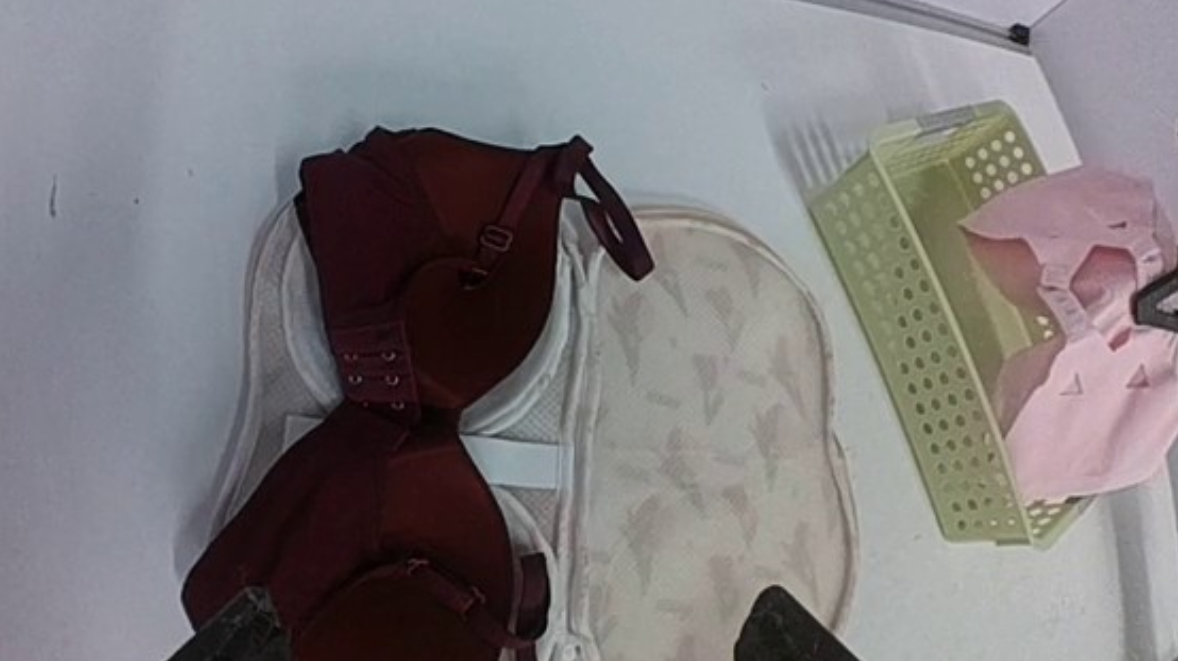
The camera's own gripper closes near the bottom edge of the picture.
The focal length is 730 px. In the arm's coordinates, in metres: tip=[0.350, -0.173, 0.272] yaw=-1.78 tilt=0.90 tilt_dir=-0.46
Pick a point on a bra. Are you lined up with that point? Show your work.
Bra: pixel (373, 532)
Going straight down, the gripper lands at: (364, 584)
Offset right in the picture ≈ 0.003 m
Offset up in the picture ≈ 0.023 m
Picture right, in the arm's axes = (cos(yaw), sin(yaw)) = (cos(-1.78), sin(-1.78)) = (-0.208, -0.978)
Picture up, in the arm's axes = (-sin(yaw), cos(yaw)) = (0.978, -0.208)
Move = offset right × picture right + offset up × picture up = 0.003 × (-0.208, -0.978) + 0.023 × (0.978, -0.208) = (0.022, -0.008) m
New position = tip + move = (0.350, -0.173) + (0.022, -0.008) = (0.372, -0.181) m
Distance to move = √(0.022² + (-0.008)²) = 0.023 m
Lined up (within 0.02 m)? 0.023 ≥ 0.02, so no
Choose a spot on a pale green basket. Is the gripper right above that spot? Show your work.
Pale green basket: pixel (945, 330)
Going straight down, the gripper lands at: (364, 584)
Offset right in the picture ≈ 0.329 m
Offset up in the picture ≈ 0.132 m
Picture right, in the arm's axes = (cos(yaw), sin(yaw)) = (cos(-1.78), sin(-1.78)) = (-0.208, -0.978)
Picture up, in the arm's axes = (-sin(yaw), cos(yaw)) = (0.978, -0.208)
Move = offset right × picture right + offset up × picture up = 0.329 × (-0.208, -0.978) + 0.132 × (0.978, -0.208) = (0.061, -0.349) m
New position = tip + move = (0.350, -0.173) + (0.061, -0.349) = (0.411, -0.522) m
Distance to move = √(0.061² + (-0.349)²) = 0.354 m
Lined up (within 0.02 m)? 0.354 ≥ 0.02, so no
